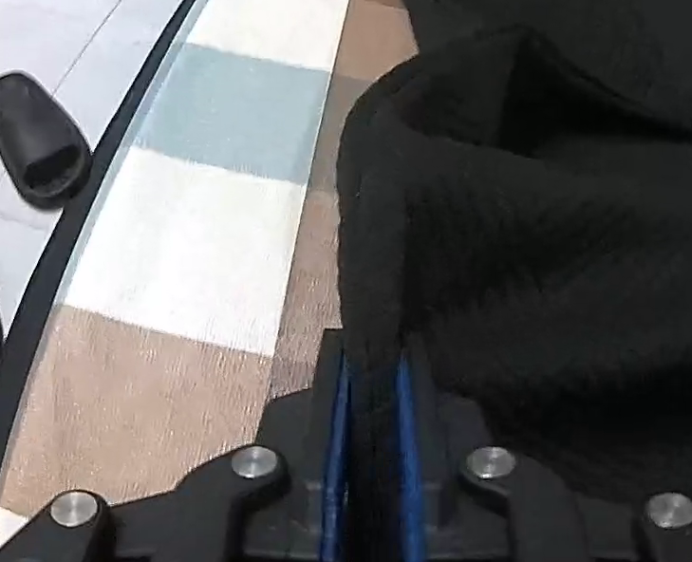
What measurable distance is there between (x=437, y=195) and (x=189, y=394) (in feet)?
0.319

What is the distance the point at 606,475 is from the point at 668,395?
0.038m

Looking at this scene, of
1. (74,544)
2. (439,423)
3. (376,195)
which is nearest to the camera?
(74,544)

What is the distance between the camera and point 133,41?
109.2 cm

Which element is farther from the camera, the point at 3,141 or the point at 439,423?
the point at 3,141

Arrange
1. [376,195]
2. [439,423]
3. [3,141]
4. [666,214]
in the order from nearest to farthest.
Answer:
1. [439,423]
2. [376,195]
3. [666,214]
4. [3,141]

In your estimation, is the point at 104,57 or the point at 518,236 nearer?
the point at 518,236

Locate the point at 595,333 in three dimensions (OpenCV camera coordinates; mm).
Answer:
(82, 19, 183)

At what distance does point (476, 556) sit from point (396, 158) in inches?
5.12

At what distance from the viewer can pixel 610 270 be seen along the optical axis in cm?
19.5

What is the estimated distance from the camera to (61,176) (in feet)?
2.778

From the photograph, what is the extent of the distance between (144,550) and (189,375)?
11.2 cm

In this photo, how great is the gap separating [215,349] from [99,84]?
39.64 inches

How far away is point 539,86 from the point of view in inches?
9.85

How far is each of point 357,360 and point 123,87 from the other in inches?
41.22

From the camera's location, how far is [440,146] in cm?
18.6

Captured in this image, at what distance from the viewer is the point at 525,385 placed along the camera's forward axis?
171 millimetres

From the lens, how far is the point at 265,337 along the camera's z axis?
0.626ft

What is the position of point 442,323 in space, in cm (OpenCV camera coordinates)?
(2.8, 1.3, 17.2)

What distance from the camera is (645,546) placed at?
6.4 cm

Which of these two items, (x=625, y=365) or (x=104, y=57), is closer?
(x=625, y=365)

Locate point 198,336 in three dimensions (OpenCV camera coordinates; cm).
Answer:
(-4.8, 1.9, 18.8)

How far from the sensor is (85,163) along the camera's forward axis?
861 millimetres
